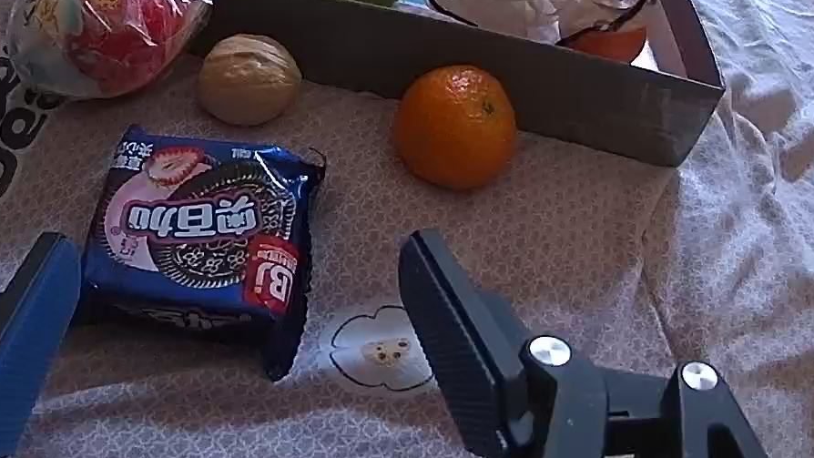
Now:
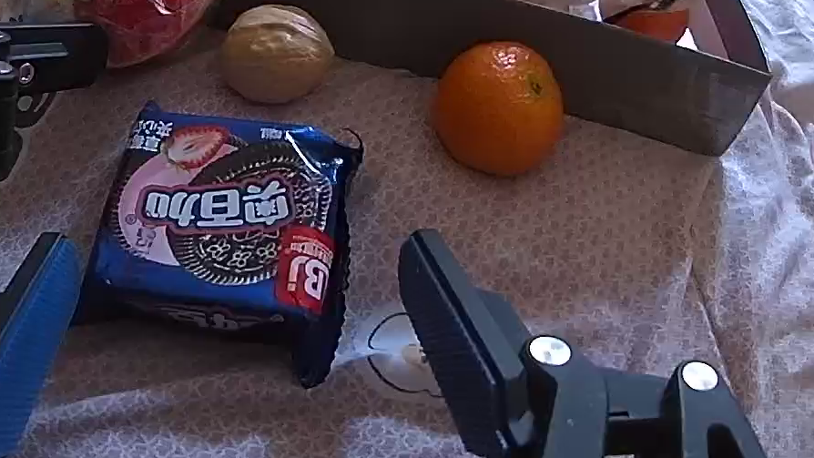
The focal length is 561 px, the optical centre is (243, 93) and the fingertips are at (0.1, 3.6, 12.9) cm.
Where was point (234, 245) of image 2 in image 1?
[207, 253]
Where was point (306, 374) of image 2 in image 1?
[272, 368]
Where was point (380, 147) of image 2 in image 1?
[344, 164]
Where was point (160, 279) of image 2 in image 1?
[142, 283]
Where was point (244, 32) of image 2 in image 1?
[218, 60]
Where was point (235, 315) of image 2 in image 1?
[208, 315]
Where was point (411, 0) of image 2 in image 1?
[374, 28]
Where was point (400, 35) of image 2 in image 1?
[364, 60]
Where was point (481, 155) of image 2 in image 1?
[437, 171]
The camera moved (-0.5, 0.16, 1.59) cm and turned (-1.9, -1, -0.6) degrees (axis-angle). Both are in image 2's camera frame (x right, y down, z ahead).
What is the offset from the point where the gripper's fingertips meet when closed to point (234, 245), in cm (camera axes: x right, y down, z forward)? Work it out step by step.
Match in image 1: (207, 253)
Lens distortion: small
Corrected for the turn = (207, 253) rotated by (1.9, 1, 0.6) degrees = (216, 233)
Parallax in x = 216 - 234 = -18 px
Pixels from centre = 216 - 243 = -27 px
Depth = (focal length · move right - pixels from centre · move ahead) / parallax = (561 · (-0.5) - (-27) · 1.59) / (-18) = (-280.5 - (-42.93)) / (-18) = -237.57 / (-18) = 13.2 cm
Right of the camera = (x - centre x) · depth / focal length = (234 - 243) · 13.2 / 561 = -0.2 cm
Down from the camera = (y - centre y) · depth / focal length = (245 - 93) · 13.2 / 561 = 3.6 cm
From the fingertips = (right, down, depth) - fingertips = (-0.2, 3.6, 13.2) - (0.1, 3.6, 12.9) = (-0.3, 0.0, 0.3) cm
Between the fingers? yes
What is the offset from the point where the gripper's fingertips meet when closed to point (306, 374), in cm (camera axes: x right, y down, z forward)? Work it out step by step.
Match in image 1: (272, 368)
Lens distortion: large, but it has little effect on this depth
Corrected for the turn = (272, 368) rotated by (1.9, 1, 0.6) degrees = (279, 346)
Parallax in y = 346 - 374 = -28 px
Pixels from centre = 346 - 93 = 253 px
Depth = (focal length · move down - pixels from centre · move ahead) / parallax = (561 · 0.16 - 253 · 1.59) / (-28) = (89.76 - 402.27) / (-28) = -312.51 / (-28) = 11.2 cm
Right of the camera ≈ 1.4 cm
Down from the camera ≈ 6.2 cm
From the fingertips = (right, down, depth) - fingertips = (1.4, 6.2, 11.2) - (0.1, 3.6, 12.9) = (1.3, 2.6, -1.7) cm
Between the fingers? no
